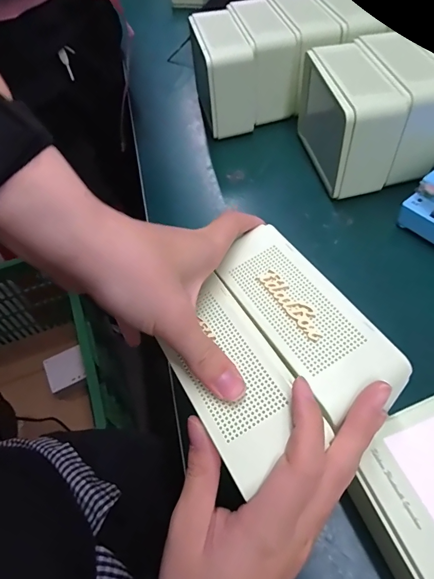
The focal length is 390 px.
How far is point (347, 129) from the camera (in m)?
0.39
